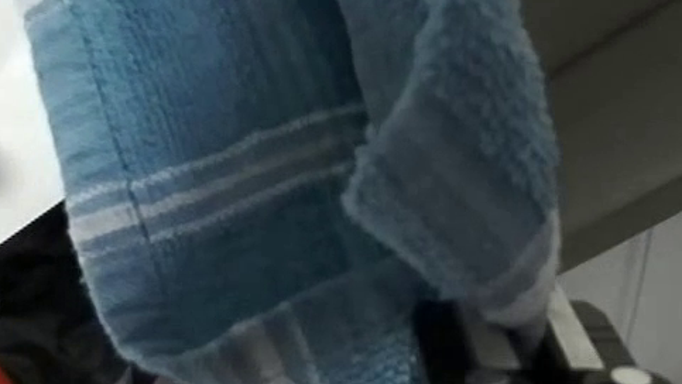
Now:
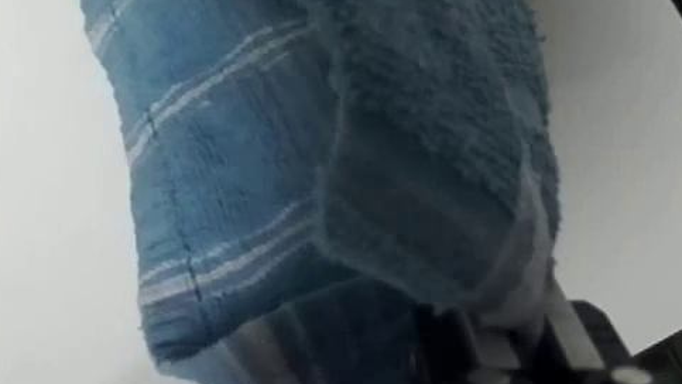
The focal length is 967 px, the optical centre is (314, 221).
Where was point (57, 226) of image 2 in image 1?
out of view
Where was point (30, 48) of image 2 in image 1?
out of view
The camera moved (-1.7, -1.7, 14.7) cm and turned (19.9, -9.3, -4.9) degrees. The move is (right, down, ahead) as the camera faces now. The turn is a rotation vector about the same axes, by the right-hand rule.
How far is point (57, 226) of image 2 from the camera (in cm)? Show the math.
Match in image 1: out of view, so can't triangulate
Depth ≈ 62.4 cm
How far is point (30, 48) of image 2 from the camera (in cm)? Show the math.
Match in image 1: out of view, so can't triangulate
Depth ≈ 54.2 cm
